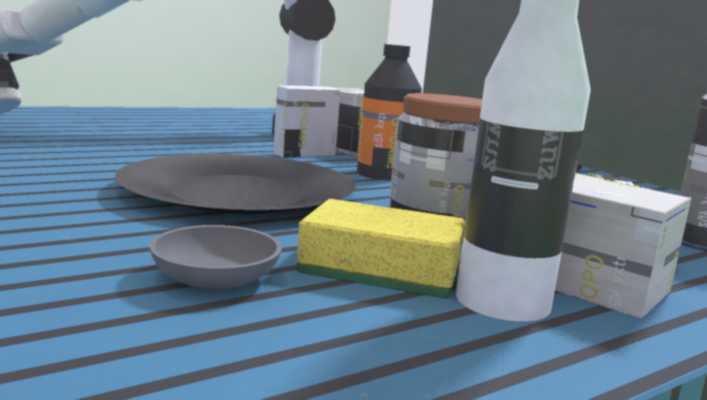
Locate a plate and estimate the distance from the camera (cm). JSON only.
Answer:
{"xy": [234, 182], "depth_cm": 63.2}

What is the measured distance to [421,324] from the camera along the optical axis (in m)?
0.36

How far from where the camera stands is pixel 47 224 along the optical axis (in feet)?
1.56

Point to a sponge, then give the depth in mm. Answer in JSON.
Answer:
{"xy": [382, 247], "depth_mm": 405}

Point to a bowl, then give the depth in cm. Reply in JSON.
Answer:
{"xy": [215, 253], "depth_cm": 42.9}

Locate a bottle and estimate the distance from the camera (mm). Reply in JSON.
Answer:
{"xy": [384, 112], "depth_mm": 701}

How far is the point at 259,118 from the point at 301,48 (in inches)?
9.60

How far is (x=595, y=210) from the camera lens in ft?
1.33

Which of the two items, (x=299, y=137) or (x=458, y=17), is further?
(x=458, y=17)

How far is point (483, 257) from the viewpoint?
37.9 centimetres

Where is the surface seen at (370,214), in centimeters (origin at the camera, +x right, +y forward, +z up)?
(1.2, 44.5, -1.0)

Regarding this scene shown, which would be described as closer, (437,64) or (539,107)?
(539,107)

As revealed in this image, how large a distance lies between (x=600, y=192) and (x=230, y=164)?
1.300 feet

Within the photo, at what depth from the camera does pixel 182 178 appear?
0.63 m

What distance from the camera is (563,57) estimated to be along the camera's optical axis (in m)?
0.35

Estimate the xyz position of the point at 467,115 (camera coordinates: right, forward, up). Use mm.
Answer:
(90, 500, 67)

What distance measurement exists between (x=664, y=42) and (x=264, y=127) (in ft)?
2.14

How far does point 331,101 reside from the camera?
81.2 centimetres

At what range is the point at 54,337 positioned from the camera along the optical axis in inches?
12.34

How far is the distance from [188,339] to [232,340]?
0.071ft
